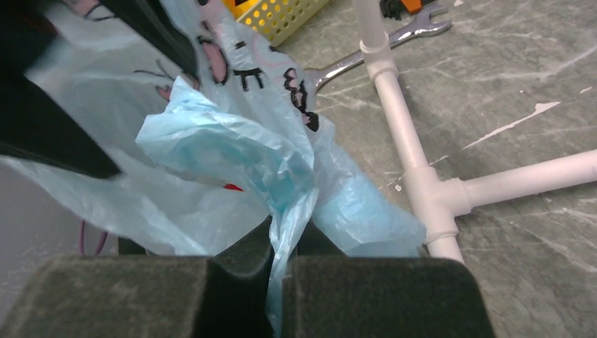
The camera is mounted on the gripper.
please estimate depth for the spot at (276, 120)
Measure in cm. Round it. about 13 centimetres
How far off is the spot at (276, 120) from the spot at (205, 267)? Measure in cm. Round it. about 11 centimetres
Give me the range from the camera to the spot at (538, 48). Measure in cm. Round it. about 33 centimetres
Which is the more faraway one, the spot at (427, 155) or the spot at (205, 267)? the spot at (427, 155)
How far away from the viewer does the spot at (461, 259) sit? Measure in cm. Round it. about 26 centimetres
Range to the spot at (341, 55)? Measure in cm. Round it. about 42 centimetres
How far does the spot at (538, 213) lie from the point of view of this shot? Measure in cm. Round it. about 27 centimetres
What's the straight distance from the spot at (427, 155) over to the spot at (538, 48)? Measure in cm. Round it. about 17 centimetres
